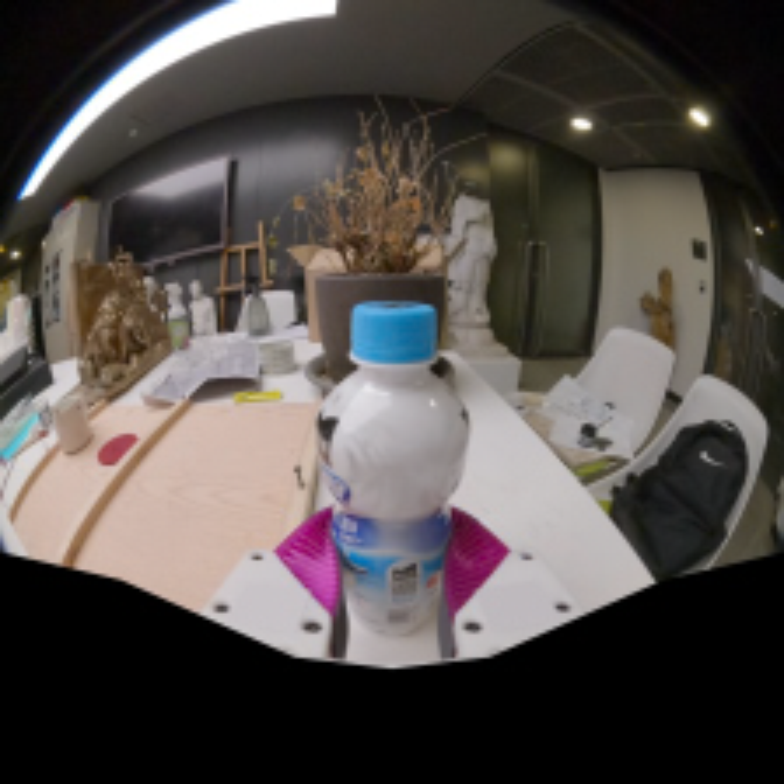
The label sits 10 centimetres from the camera.
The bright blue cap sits 9 centimetres from the camera.
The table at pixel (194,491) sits 27 centimetres from the camera.
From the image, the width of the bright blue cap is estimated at 2 centimetres.
